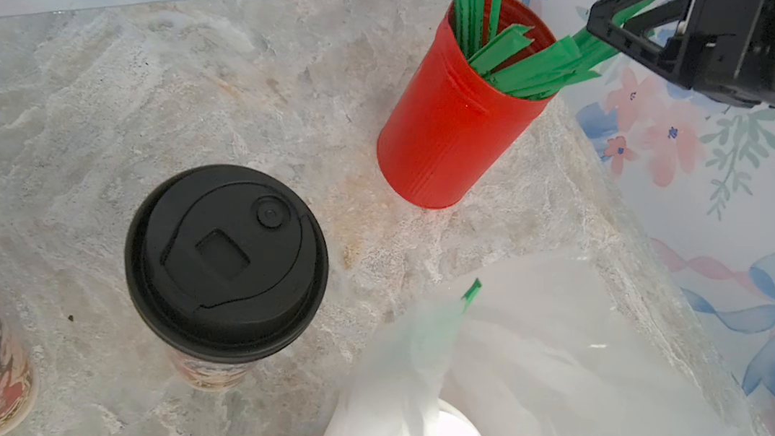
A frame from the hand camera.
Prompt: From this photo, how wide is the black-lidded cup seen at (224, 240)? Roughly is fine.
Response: 3 inches

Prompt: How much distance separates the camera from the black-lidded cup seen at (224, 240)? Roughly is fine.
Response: 8 inches

